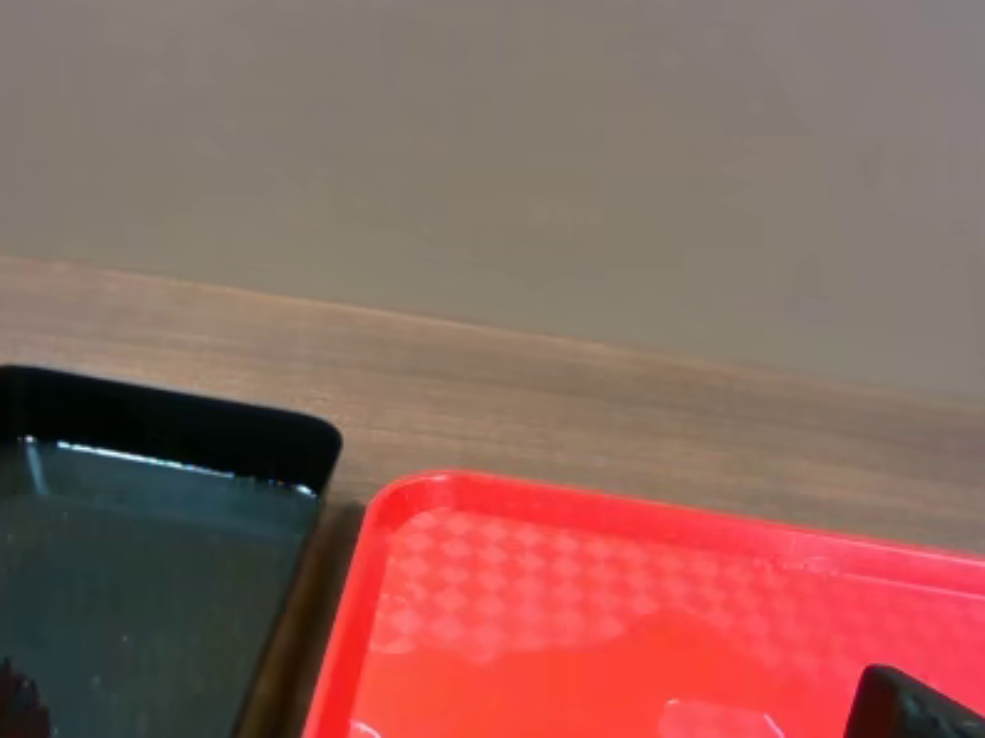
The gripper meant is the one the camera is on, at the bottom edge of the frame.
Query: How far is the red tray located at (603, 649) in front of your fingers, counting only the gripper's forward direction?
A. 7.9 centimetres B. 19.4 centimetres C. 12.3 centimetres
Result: B.
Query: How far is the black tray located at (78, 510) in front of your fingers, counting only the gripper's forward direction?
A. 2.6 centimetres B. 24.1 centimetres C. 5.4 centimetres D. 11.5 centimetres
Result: B.
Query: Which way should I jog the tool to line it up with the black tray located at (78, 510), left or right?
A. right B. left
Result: B.
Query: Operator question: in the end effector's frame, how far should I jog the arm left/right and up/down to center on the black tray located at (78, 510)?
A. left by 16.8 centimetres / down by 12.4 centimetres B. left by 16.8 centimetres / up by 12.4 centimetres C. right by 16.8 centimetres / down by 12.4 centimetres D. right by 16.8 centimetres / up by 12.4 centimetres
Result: A.
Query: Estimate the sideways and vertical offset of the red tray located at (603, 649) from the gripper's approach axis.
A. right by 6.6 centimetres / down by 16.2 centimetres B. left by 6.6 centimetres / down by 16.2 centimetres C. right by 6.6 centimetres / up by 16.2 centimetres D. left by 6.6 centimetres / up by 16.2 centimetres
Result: A.
